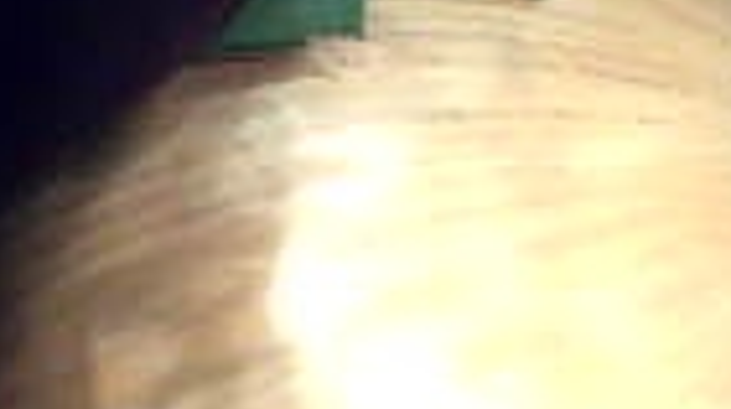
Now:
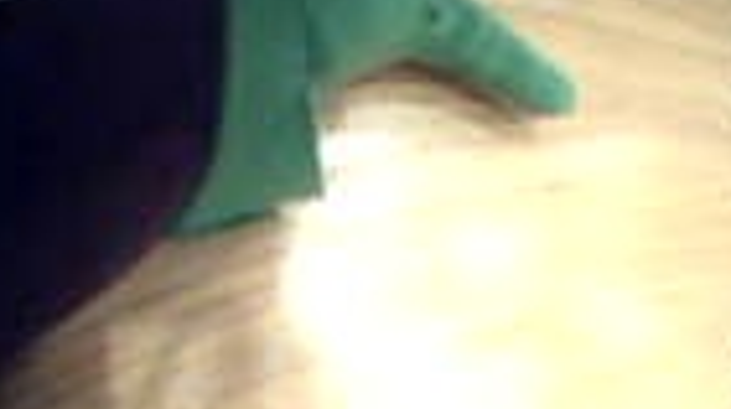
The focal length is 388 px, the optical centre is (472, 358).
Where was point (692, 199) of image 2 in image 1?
[725, 160]
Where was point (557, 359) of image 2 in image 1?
[627, 276]
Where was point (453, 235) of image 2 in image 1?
[554, 147]
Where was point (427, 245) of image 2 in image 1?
[535, 151]
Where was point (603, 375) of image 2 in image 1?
[661, 301]
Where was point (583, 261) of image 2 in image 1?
[647, 192]
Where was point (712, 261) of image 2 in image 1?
out of view
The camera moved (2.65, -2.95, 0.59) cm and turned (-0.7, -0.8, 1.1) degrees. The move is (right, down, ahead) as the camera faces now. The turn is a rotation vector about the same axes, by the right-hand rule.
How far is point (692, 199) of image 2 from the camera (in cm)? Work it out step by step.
Match in image 1: (725, 160)
Lens distortion: too large to triangulate
Depth by eye ≈ 13.0 cm
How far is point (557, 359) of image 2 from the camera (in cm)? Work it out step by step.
Match in image 1: (627, 276)
Lens distortion: too large to triangulate
Depth by eye ≈ 11.3 cm
